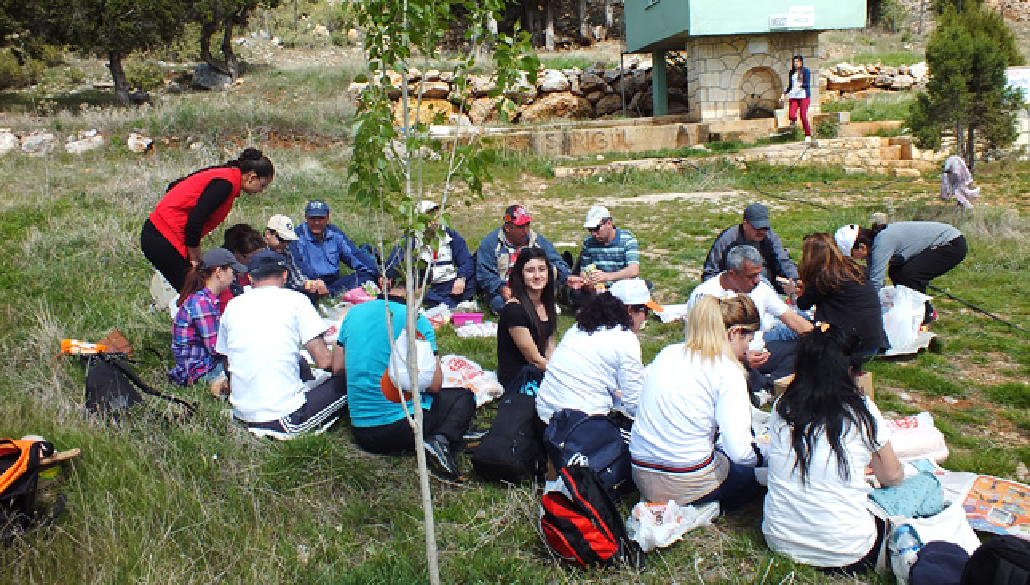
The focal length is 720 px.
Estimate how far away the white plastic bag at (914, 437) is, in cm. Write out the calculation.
Endpoints: (889, 438), (945, 438)
Real span: about 28.0 cm
Span in the image = 945 - 889 = 56 px
Depth = focal length * real span / span in the image = 720 * 28.0 / 56 = 360.0 cm
